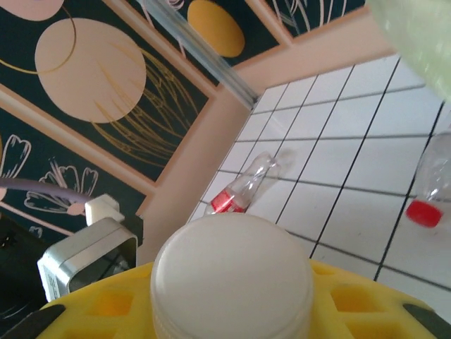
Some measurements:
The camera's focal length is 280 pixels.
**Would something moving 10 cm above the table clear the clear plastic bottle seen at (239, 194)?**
Yes

